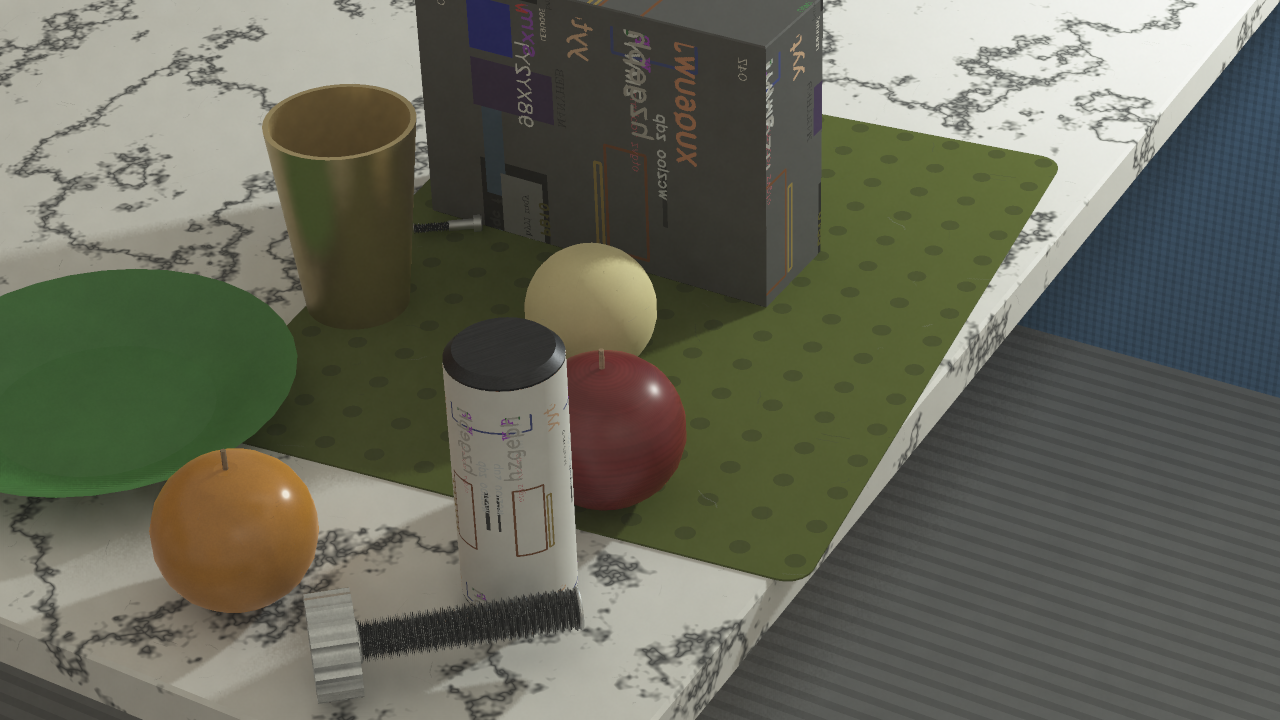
Q1. So how far away from us is the bolt seen at x=451, y=225 in this picture? No need to be exact.
A1. 5 ft

Q2. Guess how far the cup seen at x=347, y=198 is from the lens. No need to be exact.
A2. 4 ft

Q3. Find the depth of the can seen at x=510, y=459. No need to be exact.
A3. 4 ft

Q4. Report the depth value at pixel x=175, y=383. No need to be exact.
A4. 4 ft

